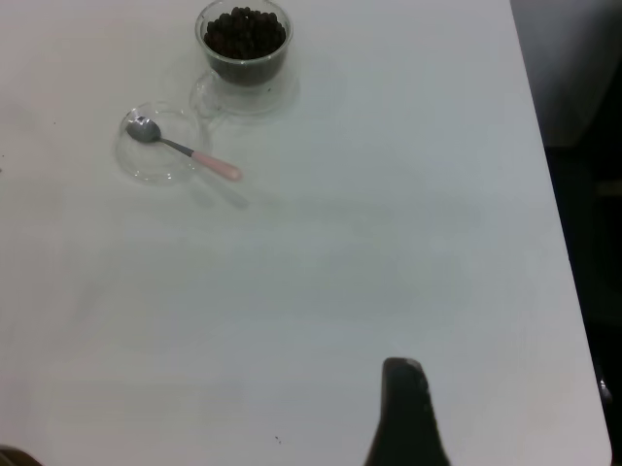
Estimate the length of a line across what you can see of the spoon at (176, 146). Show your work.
Actual size ≈ 11.8 cm
Endpoints: (130, 123), (240, 178)
Size in pixels = √((240 − 130)² + (178 − 123)²) = 123 px
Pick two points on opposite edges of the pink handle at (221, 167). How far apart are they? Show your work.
Actual size ≈ 5.1 cm
Endpoints: (192, 153), (240, 177)
Size in pixels = √((240 − 192)² + (177 − 153)²) = 54 px
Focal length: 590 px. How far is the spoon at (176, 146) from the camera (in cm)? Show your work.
Distance from the camera = focal length × actual size ÷ size in pixels = 590 × 11.8 ÷ 123 = 56.6 cm
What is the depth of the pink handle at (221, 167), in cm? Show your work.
Distance from the camera = focal length × actual size ÷ size in pixels = 590 × 5.1 ÷ 54 = 55.7 cm
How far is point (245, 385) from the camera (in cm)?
44.9
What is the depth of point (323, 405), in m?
0.444
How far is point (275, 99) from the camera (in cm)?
58.3
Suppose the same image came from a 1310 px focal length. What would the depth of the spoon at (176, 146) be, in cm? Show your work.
Distance from the camera = focal length × actual size ÷ size in pixels = 1310 × 11.8 ÷ 123 = 125.7 cm
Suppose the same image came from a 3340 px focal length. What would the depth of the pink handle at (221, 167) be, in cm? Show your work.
Distance from the camera = focal length × actual size ÷ size in pixels = 3340 × 5.1 ÷ 54 = 315.4 cm
